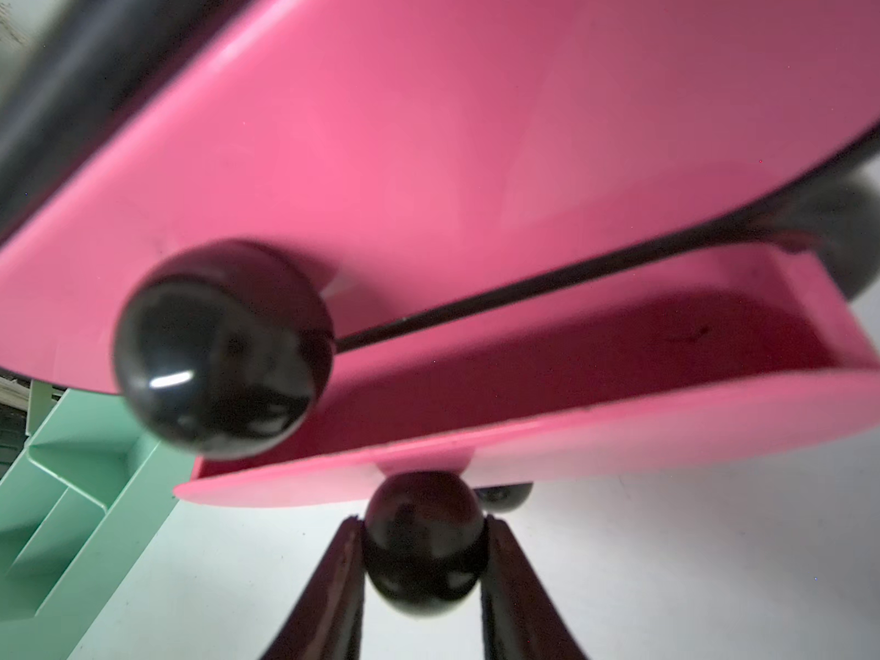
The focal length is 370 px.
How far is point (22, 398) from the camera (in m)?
0.348
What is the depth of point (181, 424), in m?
0.046
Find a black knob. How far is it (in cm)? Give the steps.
Pixel: (425, 526)
Edge pixels: (363, 543), (485, 543)
Apparent size = 485 - 363 = 122 px
Physical size ≈ 2.8 cm
Depth = focal length · physical size / apparent size = 370 · 2.8 / 122 = 8.5 cm
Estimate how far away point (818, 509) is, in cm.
12.2
